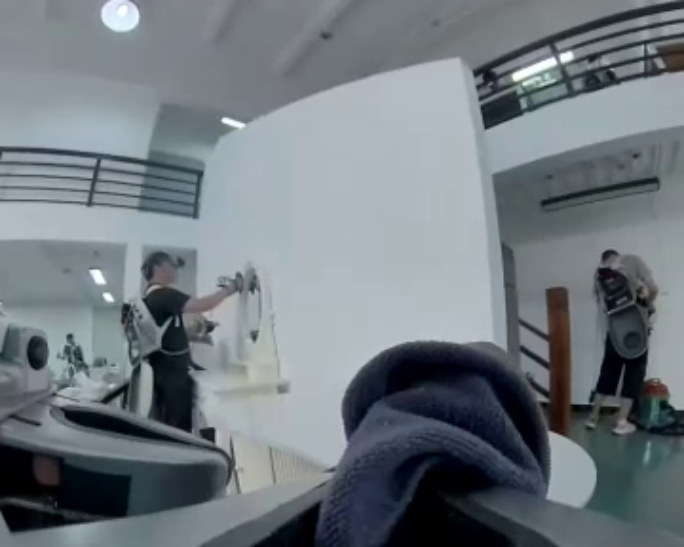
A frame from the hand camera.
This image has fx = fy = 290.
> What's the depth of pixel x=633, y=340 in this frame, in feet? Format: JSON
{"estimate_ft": 5.6}
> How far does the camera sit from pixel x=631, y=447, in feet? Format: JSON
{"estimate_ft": 4.3}
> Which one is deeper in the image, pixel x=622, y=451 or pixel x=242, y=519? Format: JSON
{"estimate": "pixel x=622, y=451"}
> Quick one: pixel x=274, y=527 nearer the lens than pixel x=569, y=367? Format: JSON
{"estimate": true}
